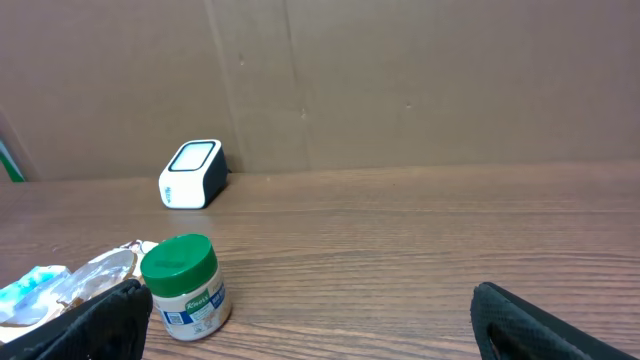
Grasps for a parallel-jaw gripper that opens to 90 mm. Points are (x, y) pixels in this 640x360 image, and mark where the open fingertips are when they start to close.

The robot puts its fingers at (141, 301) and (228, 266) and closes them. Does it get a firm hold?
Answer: Yes

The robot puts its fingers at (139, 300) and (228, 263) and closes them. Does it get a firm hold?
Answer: Yes

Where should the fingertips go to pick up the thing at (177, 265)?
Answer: [[138, 300], [227, 260]]

